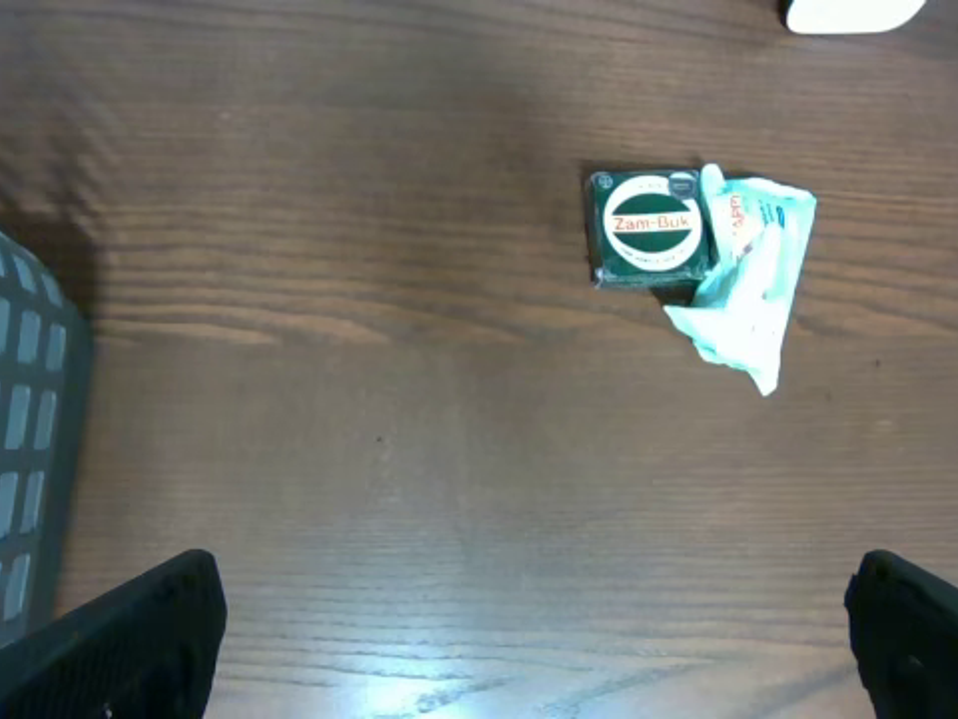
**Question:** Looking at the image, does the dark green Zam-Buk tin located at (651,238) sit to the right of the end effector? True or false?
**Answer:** True

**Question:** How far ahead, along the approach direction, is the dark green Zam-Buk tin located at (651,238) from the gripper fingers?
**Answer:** About 28.3 cm

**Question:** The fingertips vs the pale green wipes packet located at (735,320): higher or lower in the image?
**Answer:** Lower

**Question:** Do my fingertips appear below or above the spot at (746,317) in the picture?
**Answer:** Below

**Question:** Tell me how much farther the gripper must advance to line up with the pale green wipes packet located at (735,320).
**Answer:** About 25.0 cm

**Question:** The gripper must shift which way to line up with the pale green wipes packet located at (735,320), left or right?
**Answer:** Right

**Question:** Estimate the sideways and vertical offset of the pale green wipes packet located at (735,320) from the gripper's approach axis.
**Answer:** 11.0 cm right, then 6.1 cm down

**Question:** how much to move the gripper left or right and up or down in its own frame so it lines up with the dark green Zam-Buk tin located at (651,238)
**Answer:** 6.7 cm right, then 2.5 cm down

